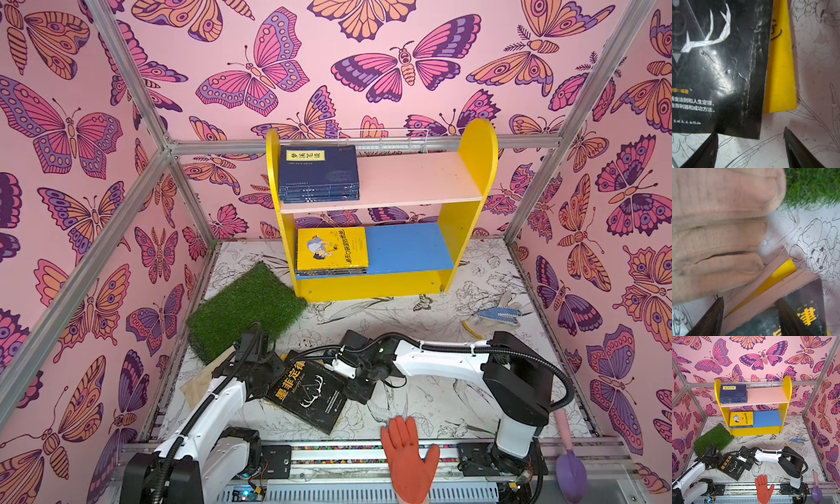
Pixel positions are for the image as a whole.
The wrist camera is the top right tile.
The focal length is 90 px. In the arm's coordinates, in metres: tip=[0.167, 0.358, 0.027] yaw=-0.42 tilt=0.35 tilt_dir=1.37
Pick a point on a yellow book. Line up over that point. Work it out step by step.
Yellow book: pixel (780, 65)
Going straight down, the gripper lands at: (749, 136)
Offset right in the image: about 0.027 m
Offset up in the image: about 0.065 m
Image right, in the arm's axes = (cos(yaw), sin(yaw)) = (cos(-0.42), sin(-0.42)) = (0.913, -0.408)
Image up, in the arm's axes = (-sin(yaw), cos(yaw)) = (0.408, 0.913)
Move = offset right * image right + offset up * image up = 0.027 * (0.913, -0.408) + 0.065 * (0.408, 0.913) = (0.051, 0.048) m
Target = tip + move = (0.167, 0.358) + (0.051, 0.048) = (0.218, 0.406) m
Distance to move = sqrt(0.051^2 + 0.048^2) = 0.070 m
Lined up before the move (within 0.02 m)? 0.070 >= 0.02, so no
